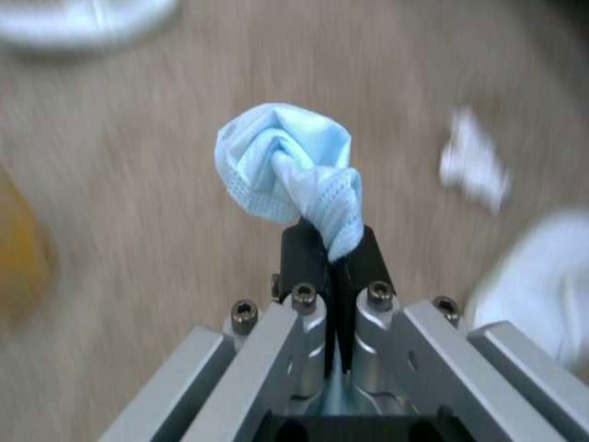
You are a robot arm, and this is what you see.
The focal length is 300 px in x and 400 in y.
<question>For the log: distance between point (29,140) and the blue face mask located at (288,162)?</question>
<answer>0.397 m</answer>
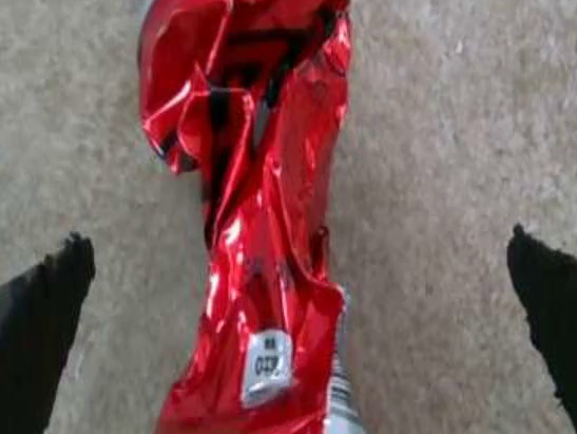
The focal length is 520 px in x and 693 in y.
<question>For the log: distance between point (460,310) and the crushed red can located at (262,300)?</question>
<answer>0.065 m</answer>
